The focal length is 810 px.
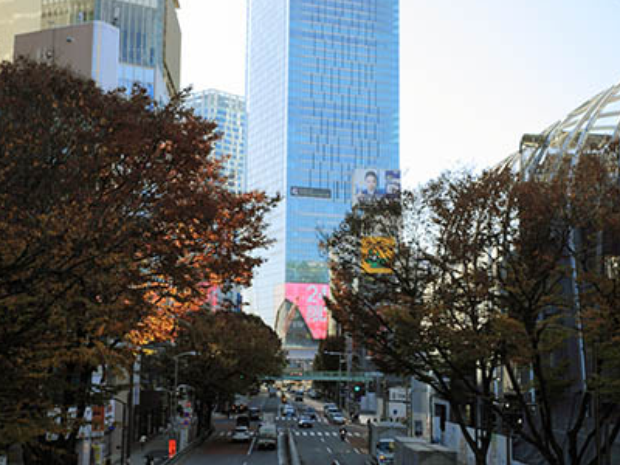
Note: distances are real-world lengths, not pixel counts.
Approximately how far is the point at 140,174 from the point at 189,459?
39671 mm

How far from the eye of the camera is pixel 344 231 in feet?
117

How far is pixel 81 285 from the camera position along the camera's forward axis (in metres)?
18.3

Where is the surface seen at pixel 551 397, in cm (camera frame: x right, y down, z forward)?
(1071, 733, 3581)

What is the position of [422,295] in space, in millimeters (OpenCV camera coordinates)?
(4717, 2629, 33826)

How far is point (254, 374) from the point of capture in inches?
3018

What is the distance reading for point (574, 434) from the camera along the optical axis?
25.9 m

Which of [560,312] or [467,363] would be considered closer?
[560,312]

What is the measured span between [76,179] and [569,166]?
17.5 m

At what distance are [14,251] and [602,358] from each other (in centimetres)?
1750

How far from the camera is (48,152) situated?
1740cm

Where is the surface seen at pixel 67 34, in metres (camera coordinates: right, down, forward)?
(-16.03, -13.07, 53.43)

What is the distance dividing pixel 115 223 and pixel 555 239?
48.4 ft

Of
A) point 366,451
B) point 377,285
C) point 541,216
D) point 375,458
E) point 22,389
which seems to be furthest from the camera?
point 366,451

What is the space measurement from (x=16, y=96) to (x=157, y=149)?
338cm

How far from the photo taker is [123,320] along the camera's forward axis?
740 inches

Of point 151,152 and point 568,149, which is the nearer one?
point 151,152

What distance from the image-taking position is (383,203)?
1397 inches

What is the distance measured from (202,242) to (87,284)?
3.95m

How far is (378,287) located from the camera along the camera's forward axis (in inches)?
1399

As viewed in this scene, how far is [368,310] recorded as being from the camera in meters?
34.9

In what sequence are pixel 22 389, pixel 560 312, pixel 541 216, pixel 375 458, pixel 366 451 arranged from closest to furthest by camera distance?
pixel 22 389 < pixel 541 216 < pixel 560 312 < pixel 375 458 < pixel 366 451
